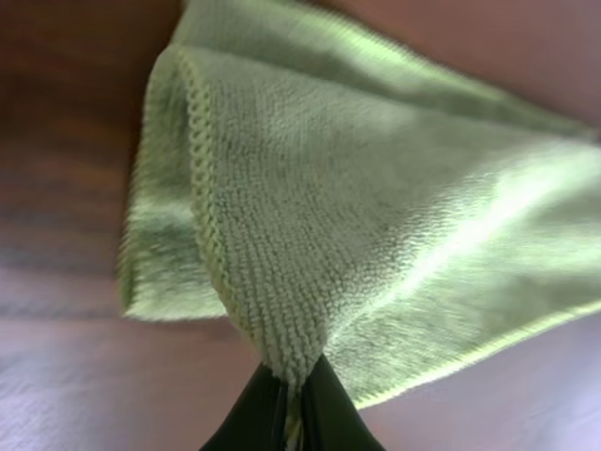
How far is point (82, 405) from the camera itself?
0.133 m

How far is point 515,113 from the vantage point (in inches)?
8.95

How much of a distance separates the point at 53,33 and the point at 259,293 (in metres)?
0.082

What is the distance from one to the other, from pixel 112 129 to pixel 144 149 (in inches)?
0.40

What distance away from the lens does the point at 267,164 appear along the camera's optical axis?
0.414 ft

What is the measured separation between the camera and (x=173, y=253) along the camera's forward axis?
129mm

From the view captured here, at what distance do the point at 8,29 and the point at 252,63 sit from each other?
0.063 m

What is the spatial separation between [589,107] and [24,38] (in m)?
0.326

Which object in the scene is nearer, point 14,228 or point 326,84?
point 14,228

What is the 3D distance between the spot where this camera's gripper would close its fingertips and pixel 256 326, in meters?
0.017

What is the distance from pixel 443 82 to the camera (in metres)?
0.186

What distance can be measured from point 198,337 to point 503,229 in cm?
17.7

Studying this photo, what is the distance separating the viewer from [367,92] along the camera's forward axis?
160mm

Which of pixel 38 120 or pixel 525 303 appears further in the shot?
pixel 525 303

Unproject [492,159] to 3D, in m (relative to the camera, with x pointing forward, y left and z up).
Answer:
(0.203, -0.095, 0.033)

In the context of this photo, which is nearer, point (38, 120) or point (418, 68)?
point (38, 120)

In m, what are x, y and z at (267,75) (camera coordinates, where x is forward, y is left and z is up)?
(0.129, 0.011, 0.048)

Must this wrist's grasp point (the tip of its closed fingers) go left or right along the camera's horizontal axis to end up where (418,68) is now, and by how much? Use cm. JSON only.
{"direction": "right", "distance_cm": 5.3}

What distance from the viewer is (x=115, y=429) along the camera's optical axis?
0.471 ft

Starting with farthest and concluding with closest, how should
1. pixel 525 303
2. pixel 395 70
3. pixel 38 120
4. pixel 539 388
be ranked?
pixel 539 388 > pixel 525 303 > pixel 395 70 > pixel 38 120

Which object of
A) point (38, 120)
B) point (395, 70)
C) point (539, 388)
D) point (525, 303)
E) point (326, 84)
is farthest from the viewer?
point (539, 388)

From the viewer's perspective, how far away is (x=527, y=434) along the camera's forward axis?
0.438m

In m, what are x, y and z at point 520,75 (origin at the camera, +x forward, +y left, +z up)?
(0.221, -0.119, 0.081)

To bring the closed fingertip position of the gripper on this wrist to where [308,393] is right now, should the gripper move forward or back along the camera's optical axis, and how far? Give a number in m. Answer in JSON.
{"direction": "back", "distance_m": 0.024}

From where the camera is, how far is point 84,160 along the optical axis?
11.1 centimetres

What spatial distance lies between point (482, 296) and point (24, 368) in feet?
0.720

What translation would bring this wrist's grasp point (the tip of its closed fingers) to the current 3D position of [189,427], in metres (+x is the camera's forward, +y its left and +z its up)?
(0.068, 0.042, -0.048)
